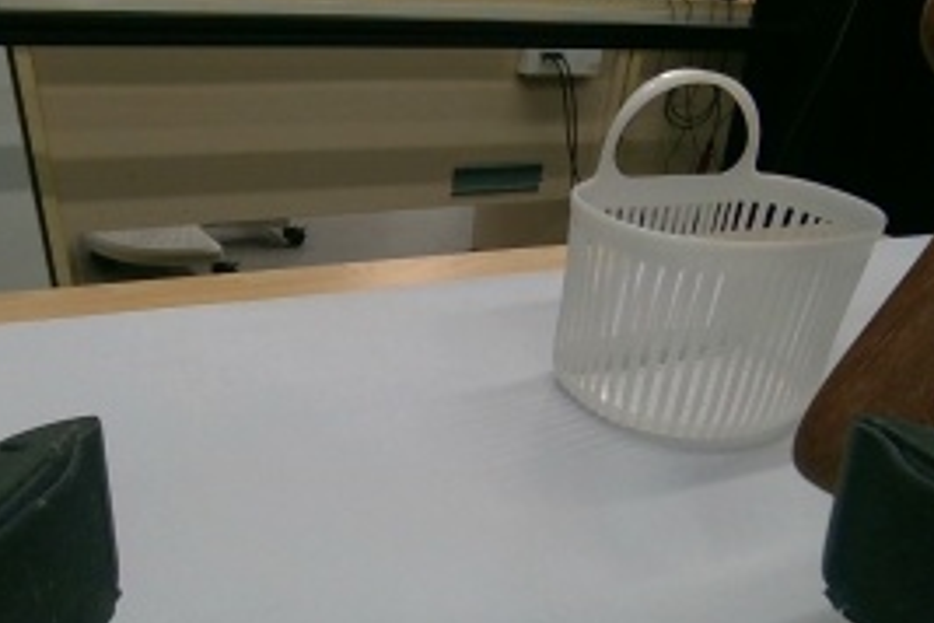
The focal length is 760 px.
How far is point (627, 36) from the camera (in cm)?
126.0
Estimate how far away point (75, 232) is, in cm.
138.3
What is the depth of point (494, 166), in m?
1.60
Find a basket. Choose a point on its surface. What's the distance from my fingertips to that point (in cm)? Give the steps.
Where the fingertips would meet: at (450, 449), depth ≈ 11.4 cm
Basket: at (715, 257), depth ≈ 28.7 cm
Ahead = object depth - fingertip depth = 28.7 - 11.4 = 17.3 cm
Right of the fingertips ≈ 11.5 cm
Down from the fingertips ≈ -6.1 cm
Total distance = √(ahead² + right² + down²) = √(17.3² + 11.5² + (-6.1)²) = 21.7 cm
